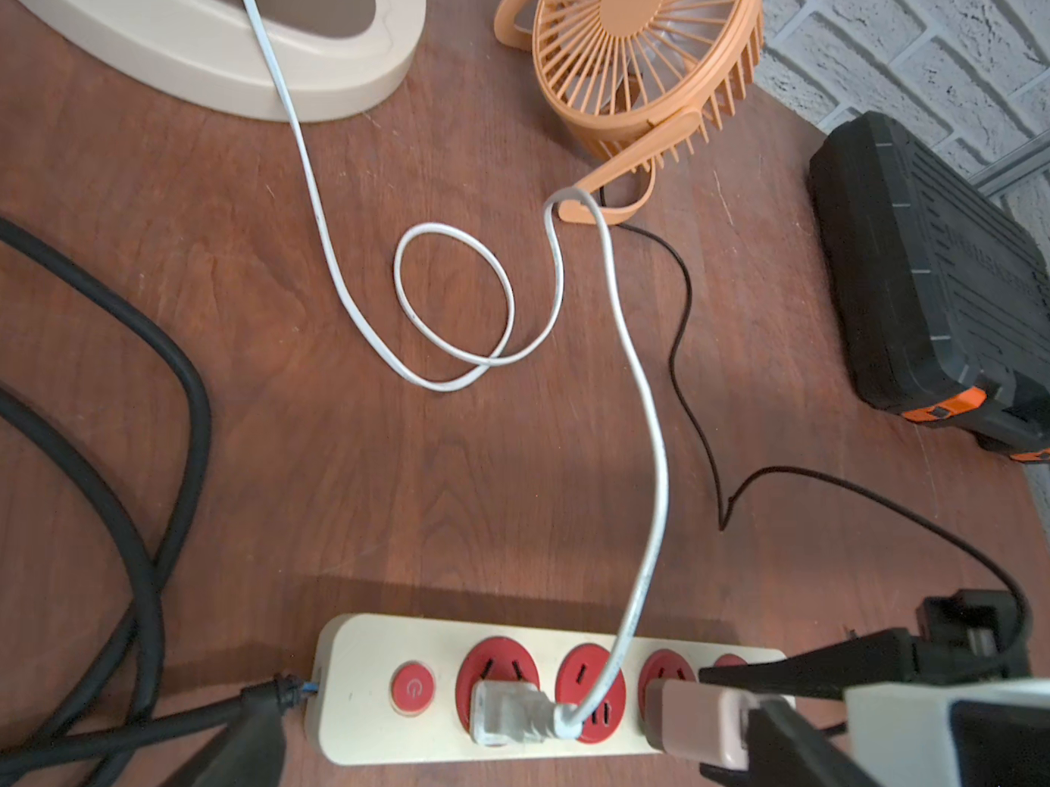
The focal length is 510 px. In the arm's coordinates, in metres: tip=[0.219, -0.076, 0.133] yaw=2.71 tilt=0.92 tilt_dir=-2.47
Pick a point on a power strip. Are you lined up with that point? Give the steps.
Power strip: at (385, 659)
Spot straight below the gripper: (377, 670)
Offset right in the image ≈ 0.003 m
Offset up in the image ≈ 0.003 m
Image right, in the arm's axes = (cos(yaw), sin(yaw)) = (cos(2.71), sin(2.71)) = (-0.908, 0.418)
Image up, in the arm's axes = (-sin(yaw), cos(yaw)) = (-0.418, -0.908)
Move = offset right × image right + offset up × image up = 0.003 × (-0.908, 0.418) + 0.003 × (-0.418, -0.908) = (-0.004, -0.001) m
New position = tip + move = (0.219, -0.076) + (-0.004, -0.001) = (0.215, -0.077) m
Distance to move = √((-0.004)² + (-0.001)²) = 0.004 m
Lined up (within 0.02 m)? 0.004 < 0.02, so yes
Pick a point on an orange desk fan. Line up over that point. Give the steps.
Orange desk fan: at (643, 44)
Spot straight below the gripper: (377, 670)
Offset right in the image ≈ 0.109 m
Offset up in the image ≈ 0.295 m
Image right, in the arm's axes = (cos(yaw), sin(yaw)) = (cos(2.71), sin(2.71)) = (-0.908, 0.418)
Image up, in the arm's axes = (-sin(yaw), cos(yaw)) = (-0.418, -0.908)
Move = offset right × image right + offset up × image up = 0.109 × (-0.908, 0.418) + 0.295 × (-0.418, -0.908) = (-0.222, -0.222) m
New position = tip + move = (0.219, -0.076) + (-0.222, -0.222) = (-0.003, -0.298) m
Distance to move = √((-0.222)² + (-0.222)²) = 0.314 m
Lined up before moving (within 0.02 m)? 0.314 ≥ 0.02, so no
